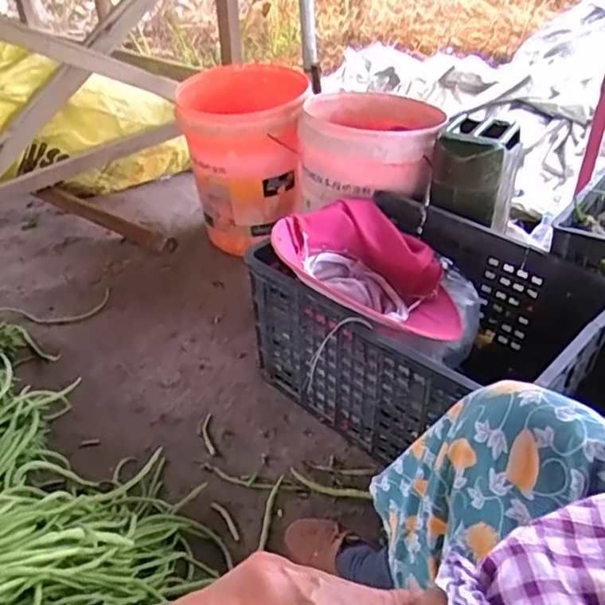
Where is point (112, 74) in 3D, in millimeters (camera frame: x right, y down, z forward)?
(-464, -558, 1480)

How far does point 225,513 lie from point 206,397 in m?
0.252

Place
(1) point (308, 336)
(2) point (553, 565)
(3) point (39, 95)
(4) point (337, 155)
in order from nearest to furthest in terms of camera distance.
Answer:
(2) point (553, 565), (1) point (308, 336), (4) point (337, 155), (3) point (39, 95)

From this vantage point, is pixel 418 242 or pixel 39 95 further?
pixel 39 95

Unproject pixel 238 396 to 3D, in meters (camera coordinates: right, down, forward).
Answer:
(-0.114, 0.167, 1.081)

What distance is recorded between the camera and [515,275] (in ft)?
3.365

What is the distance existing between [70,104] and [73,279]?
451 mm

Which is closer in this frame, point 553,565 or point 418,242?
point 553,565

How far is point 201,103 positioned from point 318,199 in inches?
19.77

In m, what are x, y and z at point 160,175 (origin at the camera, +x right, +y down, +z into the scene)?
(-0.425, -0.380, 1.811)

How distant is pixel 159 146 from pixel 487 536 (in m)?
1.511

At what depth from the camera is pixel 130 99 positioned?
157.8 cm

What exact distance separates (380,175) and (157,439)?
2.152 feet

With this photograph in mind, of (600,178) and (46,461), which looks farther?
(600,178)

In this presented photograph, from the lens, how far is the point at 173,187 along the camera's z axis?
1797 mm

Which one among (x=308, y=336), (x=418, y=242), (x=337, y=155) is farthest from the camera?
(x=337, y=155)

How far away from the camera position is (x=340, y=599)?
24.9cm

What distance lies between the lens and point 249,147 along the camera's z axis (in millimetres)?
1293

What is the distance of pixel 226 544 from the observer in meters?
0.843

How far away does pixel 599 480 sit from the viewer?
41.2cm

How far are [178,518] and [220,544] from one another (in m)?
0.069

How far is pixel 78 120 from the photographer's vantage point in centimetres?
151.7

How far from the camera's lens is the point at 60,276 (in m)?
1.370
